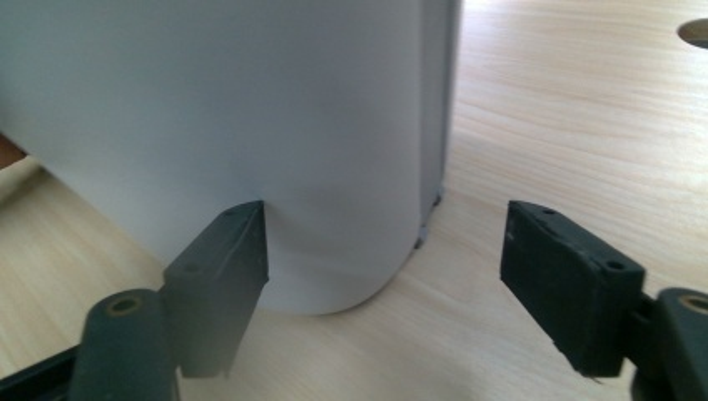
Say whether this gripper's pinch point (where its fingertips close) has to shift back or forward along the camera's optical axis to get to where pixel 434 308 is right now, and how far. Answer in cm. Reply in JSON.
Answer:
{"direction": "forward", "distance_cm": 5.7}

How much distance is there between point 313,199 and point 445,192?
0.424 ft

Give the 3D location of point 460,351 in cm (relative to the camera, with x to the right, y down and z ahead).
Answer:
(4.6, 6.5, 15.5)

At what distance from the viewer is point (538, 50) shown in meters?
0.291

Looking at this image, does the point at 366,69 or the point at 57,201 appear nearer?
the point at 366,69

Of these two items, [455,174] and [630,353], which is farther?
[455,174]

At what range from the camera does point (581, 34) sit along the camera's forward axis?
0.296 metres

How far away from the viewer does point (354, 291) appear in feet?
0.541

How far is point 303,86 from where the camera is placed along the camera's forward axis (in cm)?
7.7

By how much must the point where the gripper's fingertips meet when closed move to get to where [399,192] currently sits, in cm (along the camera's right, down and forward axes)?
(1.0, -0.9, 3.2)

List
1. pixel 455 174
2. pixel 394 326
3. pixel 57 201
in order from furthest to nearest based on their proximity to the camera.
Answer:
1. pixel 57 201
2. pixel 455 174
3. pixel 394 326

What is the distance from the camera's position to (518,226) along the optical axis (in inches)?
3.76

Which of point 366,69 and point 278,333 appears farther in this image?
point 278,333

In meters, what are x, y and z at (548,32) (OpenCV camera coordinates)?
(0.166, -0.142, 0.306)

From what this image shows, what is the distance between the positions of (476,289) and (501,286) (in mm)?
12

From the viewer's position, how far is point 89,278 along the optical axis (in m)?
0.216

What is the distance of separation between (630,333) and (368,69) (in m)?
0.075

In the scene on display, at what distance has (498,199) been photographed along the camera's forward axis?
0.662 feet

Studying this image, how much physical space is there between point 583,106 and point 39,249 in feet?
1.223

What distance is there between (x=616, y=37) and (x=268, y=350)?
0.338 m

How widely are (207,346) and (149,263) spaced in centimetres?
18.0

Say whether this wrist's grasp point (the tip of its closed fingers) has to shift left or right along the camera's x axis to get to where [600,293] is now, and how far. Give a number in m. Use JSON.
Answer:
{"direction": "right", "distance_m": 0.038}

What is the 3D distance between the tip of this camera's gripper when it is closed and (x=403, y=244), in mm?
62

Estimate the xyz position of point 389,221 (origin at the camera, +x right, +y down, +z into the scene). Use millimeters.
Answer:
(15, 9, 149)

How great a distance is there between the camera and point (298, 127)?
0.100m

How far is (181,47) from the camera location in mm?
77

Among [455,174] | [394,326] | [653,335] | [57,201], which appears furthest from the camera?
[57,201]
